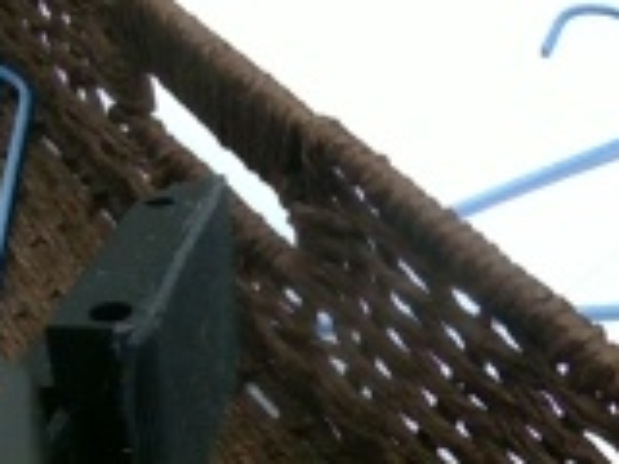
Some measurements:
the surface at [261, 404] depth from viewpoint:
266 millimeters
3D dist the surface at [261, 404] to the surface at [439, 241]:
119 millimeters
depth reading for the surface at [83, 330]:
79 millimeters
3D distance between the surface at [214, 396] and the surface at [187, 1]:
355 millimeters
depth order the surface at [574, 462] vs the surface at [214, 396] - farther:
the surface at [574, 462]
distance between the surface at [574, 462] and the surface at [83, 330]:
113 millimeters
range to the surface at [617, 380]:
138 millimeters
